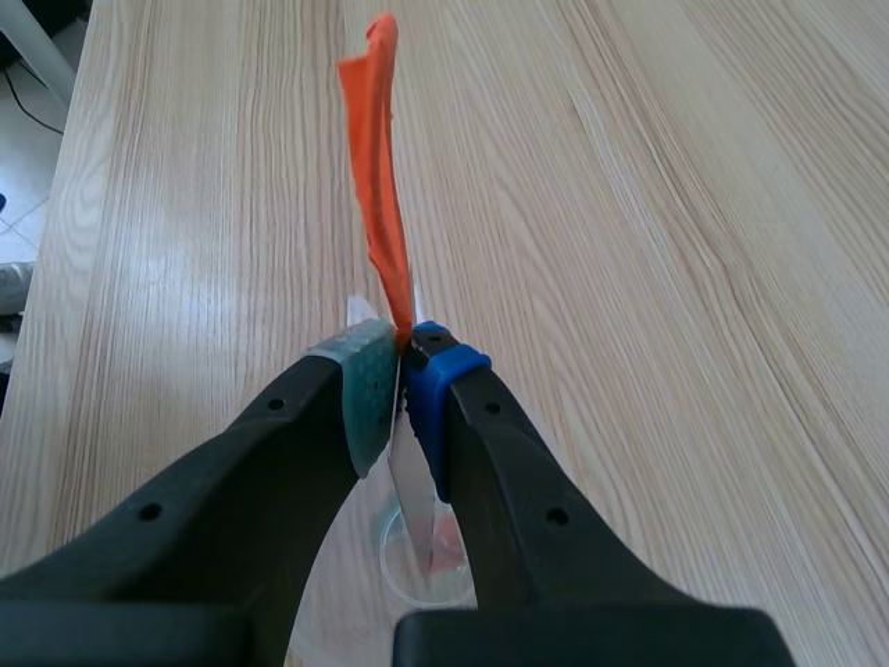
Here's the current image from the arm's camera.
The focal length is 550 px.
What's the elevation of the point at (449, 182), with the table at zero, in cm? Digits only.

0.0

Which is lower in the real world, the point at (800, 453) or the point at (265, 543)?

point at (800, 453)

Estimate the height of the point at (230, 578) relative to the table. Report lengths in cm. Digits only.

17.3

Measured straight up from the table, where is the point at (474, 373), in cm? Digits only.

15.4

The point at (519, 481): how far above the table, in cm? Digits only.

17.6

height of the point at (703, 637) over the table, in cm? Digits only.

19.7

